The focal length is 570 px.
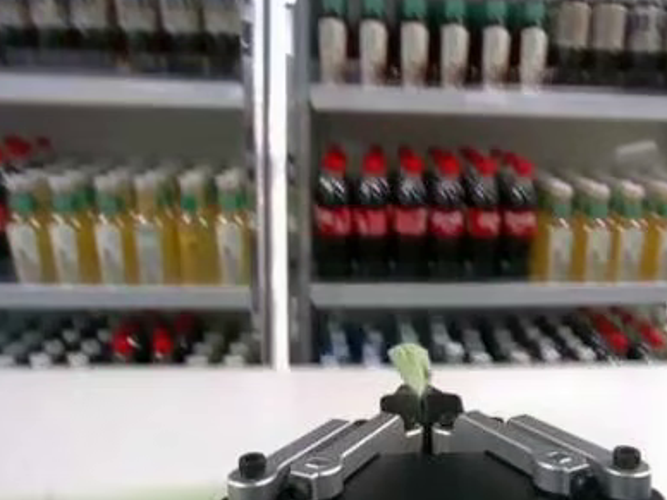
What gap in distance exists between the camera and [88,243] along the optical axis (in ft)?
3.623

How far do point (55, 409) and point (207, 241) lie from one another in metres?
0.627

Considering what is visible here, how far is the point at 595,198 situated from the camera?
1040 millimetres

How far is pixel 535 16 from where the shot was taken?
1.025 m

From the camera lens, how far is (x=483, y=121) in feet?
4.396

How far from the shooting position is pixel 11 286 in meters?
1.099

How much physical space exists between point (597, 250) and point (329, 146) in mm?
630

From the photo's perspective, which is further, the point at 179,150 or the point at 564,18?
the point at 179,150

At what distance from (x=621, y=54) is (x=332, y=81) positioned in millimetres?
548

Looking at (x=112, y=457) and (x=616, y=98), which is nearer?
(x=112, y=457)

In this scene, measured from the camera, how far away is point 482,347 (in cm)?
114.9

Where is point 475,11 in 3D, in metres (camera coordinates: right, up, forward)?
(0.261, 0.436, 1.036)

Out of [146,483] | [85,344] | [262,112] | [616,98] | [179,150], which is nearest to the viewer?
[146,483]

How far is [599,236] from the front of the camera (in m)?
1.050

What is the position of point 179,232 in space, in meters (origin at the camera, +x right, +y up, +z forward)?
(-0.277, 0.030, 1.092)

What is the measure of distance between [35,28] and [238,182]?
42.6 cm

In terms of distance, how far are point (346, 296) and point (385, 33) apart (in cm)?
48.2

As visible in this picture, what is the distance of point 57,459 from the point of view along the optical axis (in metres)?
0.414

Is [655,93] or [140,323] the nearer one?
[655,93]

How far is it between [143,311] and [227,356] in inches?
10.68

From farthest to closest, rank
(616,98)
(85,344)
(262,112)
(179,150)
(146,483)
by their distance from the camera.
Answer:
(179,150) > (85,344) > (616,98) > (262,112) > (146,483)

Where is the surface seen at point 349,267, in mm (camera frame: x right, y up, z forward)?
(34, -34, 1102)

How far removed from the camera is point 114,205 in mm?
1093
